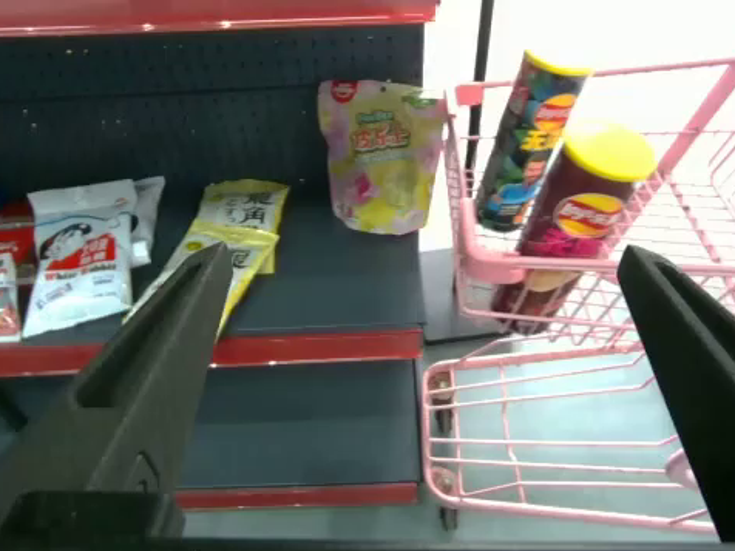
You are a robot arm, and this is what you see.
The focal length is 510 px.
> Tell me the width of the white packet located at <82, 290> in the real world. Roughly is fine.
0.12 m
